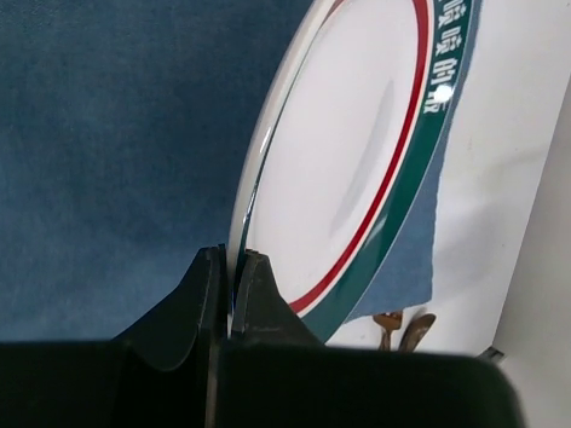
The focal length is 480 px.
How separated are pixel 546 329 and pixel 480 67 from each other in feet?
1.635

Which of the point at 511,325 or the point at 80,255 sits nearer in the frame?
the point at 80,255

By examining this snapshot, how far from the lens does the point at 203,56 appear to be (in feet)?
0.724

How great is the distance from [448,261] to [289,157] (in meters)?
0.395

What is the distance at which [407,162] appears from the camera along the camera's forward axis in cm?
27.0

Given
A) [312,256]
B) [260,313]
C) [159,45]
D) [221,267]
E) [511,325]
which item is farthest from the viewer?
[511,325]

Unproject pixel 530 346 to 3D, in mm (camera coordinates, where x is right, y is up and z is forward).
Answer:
(386, -210, 777)

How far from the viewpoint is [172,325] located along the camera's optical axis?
0.086 metres

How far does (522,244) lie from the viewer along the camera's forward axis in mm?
753

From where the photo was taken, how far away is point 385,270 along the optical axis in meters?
0.413

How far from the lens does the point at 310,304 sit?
241mm

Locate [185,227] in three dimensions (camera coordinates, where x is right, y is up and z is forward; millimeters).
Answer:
(-52, -7, 245)

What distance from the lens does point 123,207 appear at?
21.5 cm

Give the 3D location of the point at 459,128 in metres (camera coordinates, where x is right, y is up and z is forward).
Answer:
(0.158, 0.078, 0.446)

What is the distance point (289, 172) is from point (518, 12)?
382 millimetres

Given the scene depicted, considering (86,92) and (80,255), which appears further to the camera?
(80,255)

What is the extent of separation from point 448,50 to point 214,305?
0.652 ft

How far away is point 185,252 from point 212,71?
0.094m

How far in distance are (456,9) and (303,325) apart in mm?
195

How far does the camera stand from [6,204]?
179mm

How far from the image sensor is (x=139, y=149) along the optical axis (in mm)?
212

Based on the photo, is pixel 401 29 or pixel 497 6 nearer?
pixel 401 29

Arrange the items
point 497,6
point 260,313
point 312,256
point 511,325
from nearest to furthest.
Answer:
1. point 260,313
2. point 312,256
3. point 497,6
4. point 511,325
